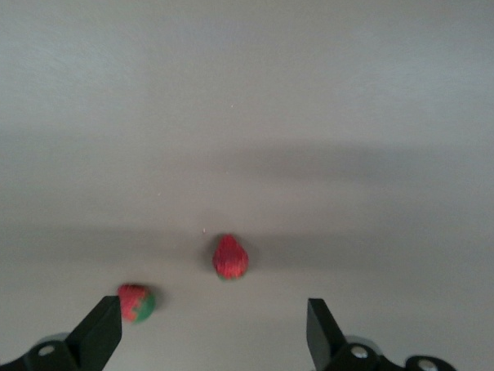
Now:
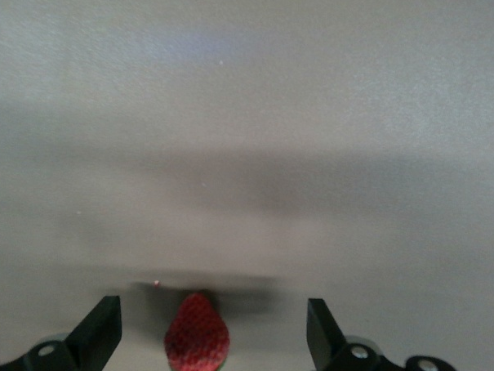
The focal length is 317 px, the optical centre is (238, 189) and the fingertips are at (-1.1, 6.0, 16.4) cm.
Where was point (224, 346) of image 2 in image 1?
[246, 260]
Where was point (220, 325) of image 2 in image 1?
[243, 250]
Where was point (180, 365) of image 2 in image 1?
[223, 270]
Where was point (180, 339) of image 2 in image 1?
[221, 257]
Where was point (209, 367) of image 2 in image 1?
[239, 271]
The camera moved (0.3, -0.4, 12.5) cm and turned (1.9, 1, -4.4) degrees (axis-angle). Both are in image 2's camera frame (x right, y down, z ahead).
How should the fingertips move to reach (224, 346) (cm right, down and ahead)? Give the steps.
Match in image 1: (246, 260)
Lens distortion: small
Corrected for the turn = (246, 260) rotated by (-1.9, -1, 4.4) degrees = (235, 271)
Parallax in y = 271 - 346 = -75 px
Pixels from centre = 271 - 189 = 82 px
Depth = (focal length * move down - pixels from centre * move ahead) / parallax = (317 * (-0.4) - 82 * 12.5) / (-75) = (-126.8 - 1025) / (-75) = -1151.8 / (-75) = 15.4 cm
Right of the camera = (x - centre x) * depth / focal length = (224 - 238) * 15.4 / 317 = -0.7 cm
Down from the camera = (y - centre y) * depth / focal length = (346 - 189) * 15.4 / 317 = 7.6 cm
From the fingertips = (right, down, depth) - fingertips = (-0.7, 7.6, 15.4) - (-1.1, 6.0, 16.4) = (0.4, 1.6, -1.0) cm
Between the fingers? maybe
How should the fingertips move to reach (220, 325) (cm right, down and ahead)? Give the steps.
Match in image 1: (243, 250)
Lens distortion: small
Corrected for the turn = (243, 250) rotated by (-1.9, -1, 4.4) degrees = (232, 261)
Parallax in y = 261 - 325 = -64 px
Pixels from centre = 261 - 189 = 72 px
Depth = (focal length * move down - pixels from centre * move ahead) / parallax = (317 * (-0.4) - 72 * 12.5) / (-64) = (-126.8 - 900) / (-64) = -1026.8 / (-64) = 16.0 cm
Right of the camera = (x - centre x) * depth / focal length = (220 - 238) * 16.0 / 317 = -0.9 cm
Down from the camera = (y - centre y) * depth / focal length = (325 - 189) * 16.0 / 317 = 6.9 cm
From the fingertips = (right, down, depth) - fingertips = (-0.9, 6.9, 16.0) - (-1.1, 6.0, 16.4) = (0.2, 0.9, -0.4) cm
Between the fingers? yes
